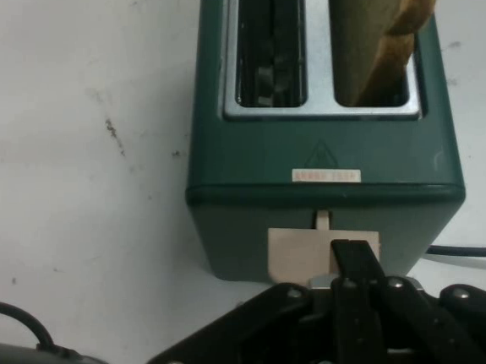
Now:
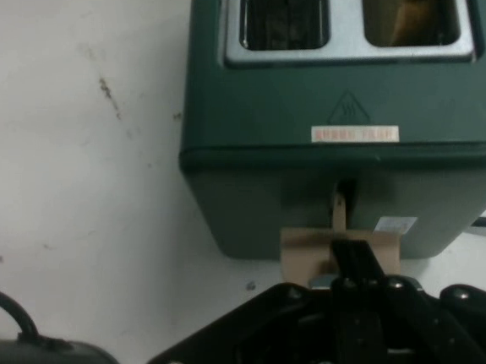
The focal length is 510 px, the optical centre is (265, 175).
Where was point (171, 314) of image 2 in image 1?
[167, 331]
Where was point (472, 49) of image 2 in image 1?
[418, 109]
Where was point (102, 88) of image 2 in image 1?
[108, 128]
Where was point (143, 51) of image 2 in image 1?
[145, 95]
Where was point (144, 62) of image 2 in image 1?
[146, 106]
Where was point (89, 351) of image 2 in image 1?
[94, 363]
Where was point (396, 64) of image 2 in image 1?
[359, 120]
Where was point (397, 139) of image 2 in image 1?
[359, 180]
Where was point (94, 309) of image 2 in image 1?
[97, 327]
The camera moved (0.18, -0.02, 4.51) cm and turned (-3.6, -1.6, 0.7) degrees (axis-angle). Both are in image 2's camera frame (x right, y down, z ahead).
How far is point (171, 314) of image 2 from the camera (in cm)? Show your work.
Match in image 1: (167, 331)
Lens distortion: small
Corrected for the turn = (167, 331) rotated by (3.6, 1.6, -0.7) degrees = (185, 297)
Disparity in y = 297 − 314 = -17 px
Pixels from centre = 297 − 175 = 122 px
Depth = (focal length × move down − pixels from centre × move ahead) / disparity = (510 × (-0.02) − 122 × 4.51) / (-17) = (-10.2 − 550.22) / (-17) = -560.42 / (-17) = 33.0 cm
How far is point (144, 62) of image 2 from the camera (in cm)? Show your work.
Match in image 1: (146, 106)
Lens distortion: small
Corrected for the turn = (146, 106) rotated by (3.6, 1.6, -0.7) degrees = (159, 75)
Disparity in x = 159 − 144 = 15 px
Pixels from centre = 159 − 265 = -106 px
Depth = (focal length × move right − pixels from centre × move ahead) / disparity = (510 × 0.18 − (-106) × 4.51) / 15 = (91.8 − (-478.06)) / 15 = 569.86 / 15 = 38.0 cm
